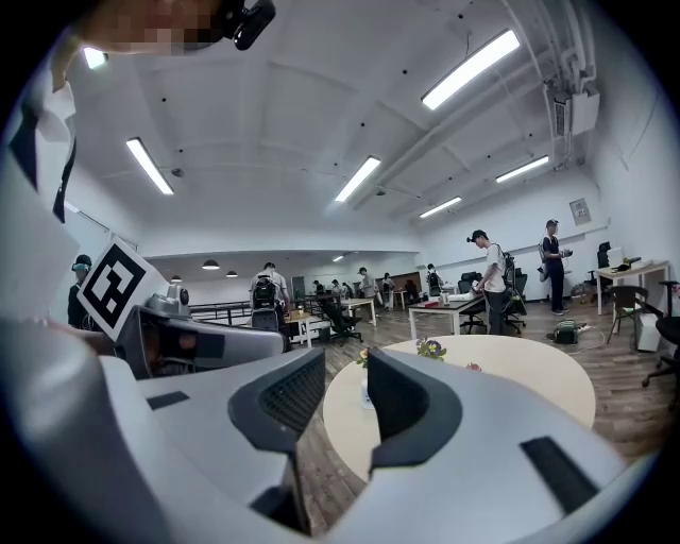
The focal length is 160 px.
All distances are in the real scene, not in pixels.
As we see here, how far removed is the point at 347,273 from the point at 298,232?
261.4 cm

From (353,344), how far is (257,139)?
13.195 feet

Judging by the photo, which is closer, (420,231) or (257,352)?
(257,352)

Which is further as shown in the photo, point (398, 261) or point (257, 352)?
point (398, 261)

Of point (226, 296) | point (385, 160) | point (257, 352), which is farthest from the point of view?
point (226, 296)

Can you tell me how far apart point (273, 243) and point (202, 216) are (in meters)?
1.732

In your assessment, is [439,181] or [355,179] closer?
[355,179]

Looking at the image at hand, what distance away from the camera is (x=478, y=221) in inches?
146.84

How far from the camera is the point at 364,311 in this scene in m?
4.882

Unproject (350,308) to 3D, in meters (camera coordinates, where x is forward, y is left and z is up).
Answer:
(3.685, -0.124, -0.903)

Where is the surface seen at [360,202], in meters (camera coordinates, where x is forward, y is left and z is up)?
(4.094, -0.425, 1.812)

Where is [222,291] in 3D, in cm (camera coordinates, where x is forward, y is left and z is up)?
(406.1, 361.2, -63.9)

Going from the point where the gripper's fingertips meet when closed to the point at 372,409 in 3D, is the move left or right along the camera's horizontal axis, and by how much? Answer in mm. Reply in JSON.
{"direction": "right", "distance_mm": 93}

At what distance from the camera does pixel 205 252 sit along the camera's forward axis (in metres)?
2.674

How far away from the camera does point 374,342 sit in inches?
116.34

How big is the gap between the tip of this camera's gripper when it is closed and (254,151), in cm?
333.3

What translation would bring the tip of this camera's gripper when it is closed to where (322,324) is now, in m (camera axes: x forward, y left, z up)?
(3.491, 0.511, -1.215)

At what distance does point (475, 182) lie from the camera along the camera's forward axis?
3.224 metres

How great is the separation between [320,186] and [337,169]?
63.9 cm

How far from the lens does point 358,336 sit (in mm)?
3244

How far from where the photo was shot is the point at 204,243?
8.799ft

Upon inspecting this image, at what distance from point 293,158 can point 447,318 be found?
4.983 m

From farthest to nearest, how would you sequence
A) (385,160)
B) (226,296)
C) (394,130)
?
1. (226,296)
2. (385,160)
3. (394,130)

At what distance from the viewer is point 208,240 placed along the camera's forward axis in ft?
8.964

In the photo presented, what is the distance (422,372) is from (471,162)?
4472mm

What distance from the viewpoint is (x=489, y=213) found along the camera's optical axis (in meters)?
3.427

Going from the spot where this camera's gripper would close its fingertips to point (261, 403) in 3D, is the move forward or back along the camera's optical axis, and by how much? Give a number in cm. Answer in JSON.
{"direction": "back", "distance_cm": 5.4}
